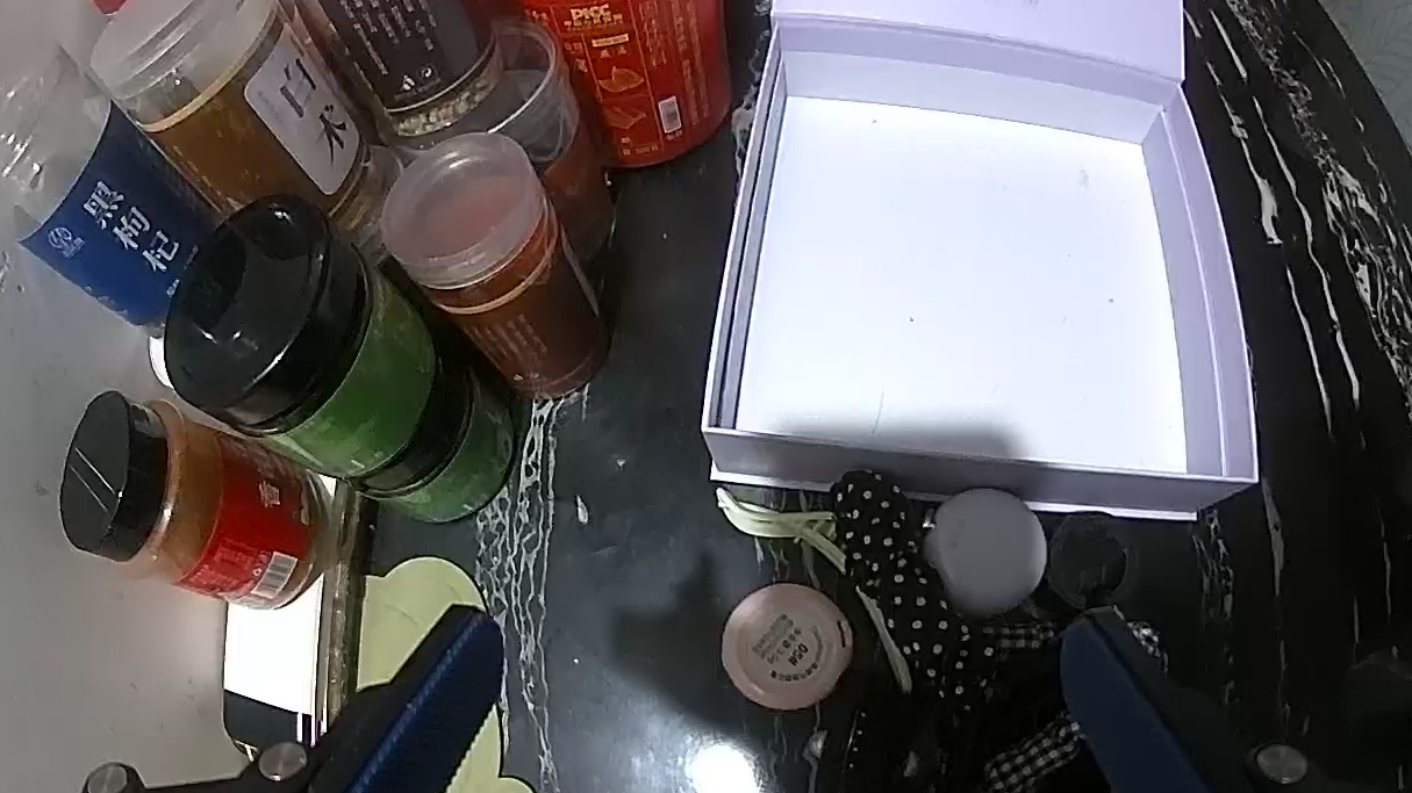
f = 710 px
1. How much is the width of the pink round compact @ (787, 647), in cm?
It measures about 5.1 cm.
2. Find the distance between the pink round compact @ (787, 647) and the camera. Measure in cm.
That's 27.5 cm.
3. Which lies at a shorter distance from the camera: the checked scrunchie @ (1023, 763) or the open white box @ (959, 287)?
That's the checked scrunchie.
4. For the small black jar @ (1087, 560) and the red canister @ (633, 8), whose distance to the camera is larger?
I'd go with the small black jar.
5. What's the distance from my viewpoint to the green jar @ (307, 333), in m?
Approximately 0.162 m.
